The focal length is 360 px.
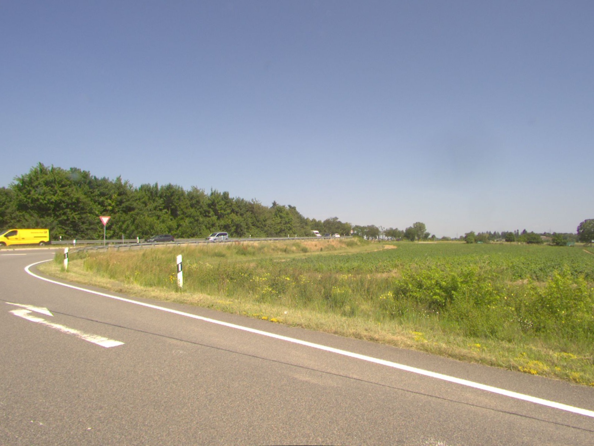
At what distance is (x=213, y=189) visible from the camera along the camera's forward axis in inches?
2916

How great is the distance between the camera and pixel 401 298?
9.45 meters

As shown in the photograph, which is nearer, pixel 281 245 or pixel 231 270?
pixel 231 270

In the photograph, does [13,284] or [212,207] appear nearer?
[13,284]

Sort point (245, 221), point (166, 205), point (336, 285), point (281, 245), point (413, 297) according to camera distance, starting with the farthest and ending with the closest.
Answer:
point (245, 221)
point (166, 205)
point (281, 245)
point (336, 285)
point (413, 297)

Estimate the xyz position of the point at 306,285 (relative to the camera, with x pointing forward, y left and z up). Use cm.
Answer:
(1026, -28, -170)

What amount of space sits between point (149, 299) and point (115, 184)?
54317 mm

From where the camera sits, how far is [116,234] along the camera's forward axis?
53844 millimetres

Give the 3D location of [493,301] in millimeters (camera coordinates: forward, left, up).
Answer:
(7493, -4085, -1568)

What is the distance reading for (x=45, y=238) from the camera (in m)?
39.8

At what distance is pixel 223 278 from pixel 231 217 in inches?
2436

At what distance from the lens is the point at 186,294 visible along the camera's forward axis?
358 inches

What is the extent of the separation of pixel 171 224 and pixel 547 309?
59.8 meters

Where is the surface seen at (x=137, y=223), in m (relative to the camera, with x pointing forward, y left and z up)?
(55.74, 24.23, -0.04)

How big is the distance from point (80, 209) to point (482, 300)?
176ft

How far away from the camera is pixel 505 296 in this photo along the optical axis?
854 centimetres

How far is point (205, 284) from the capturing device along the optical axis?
13315 millimetres

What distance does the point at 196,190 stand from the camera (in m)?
80.1

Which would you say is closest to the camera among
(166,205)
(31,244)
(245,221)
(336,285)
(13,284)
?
(336,285)

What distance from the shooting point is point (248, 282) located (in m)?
12.2

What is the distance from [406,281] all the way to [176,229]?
188ft

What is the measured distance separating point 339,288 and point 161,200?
6162cm

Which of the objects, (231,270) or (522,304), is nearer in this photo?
(522,304)
